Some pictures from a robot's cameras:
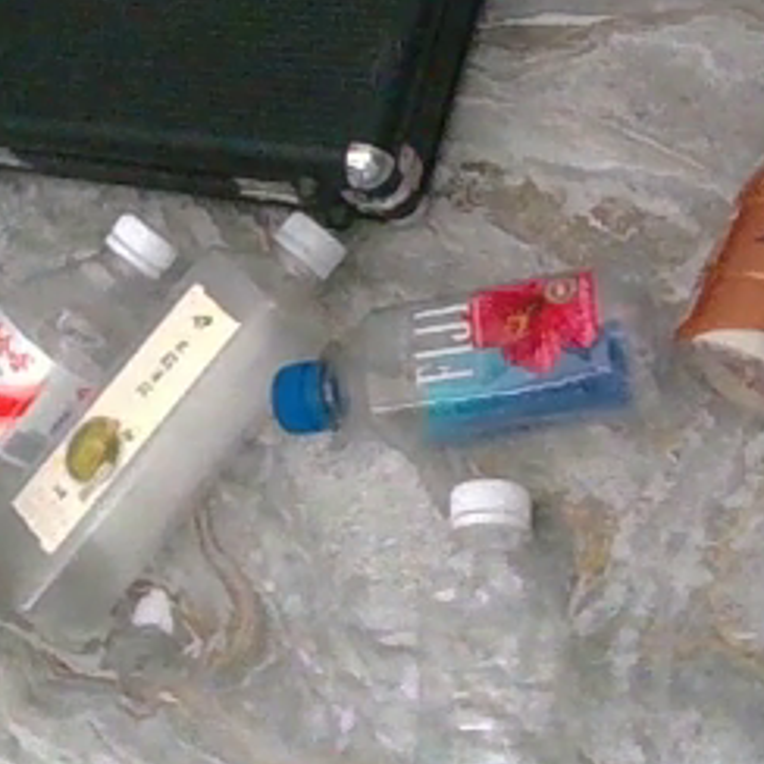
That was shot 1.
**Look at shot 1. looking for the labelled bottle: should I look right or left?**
left

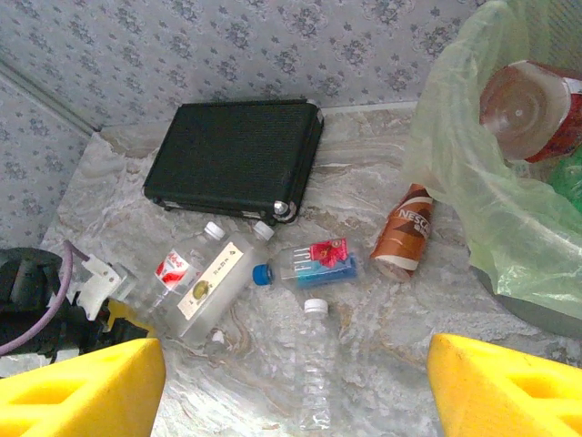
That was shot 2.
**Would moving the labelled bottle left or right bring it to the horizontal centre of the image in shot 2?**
right

